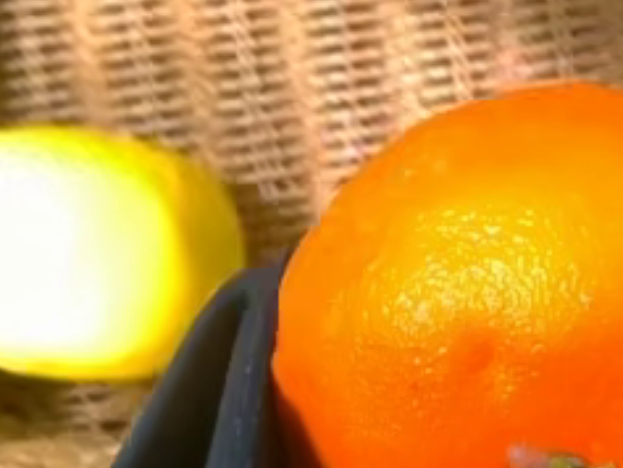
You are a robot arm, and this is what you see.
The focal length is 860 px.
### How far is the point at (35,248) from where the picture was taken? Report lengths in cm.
20.3 cm

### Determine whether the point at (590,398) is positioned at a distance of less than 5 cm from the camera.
No

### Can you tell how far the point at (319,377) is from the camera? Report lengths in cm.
9.6 cm

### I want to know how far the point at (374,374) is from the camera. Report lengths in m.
0.091 m

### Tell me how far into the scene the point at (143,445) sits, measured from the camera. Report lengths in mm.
95 mm

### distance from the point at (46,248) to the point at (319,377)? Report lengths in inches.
4.8 in

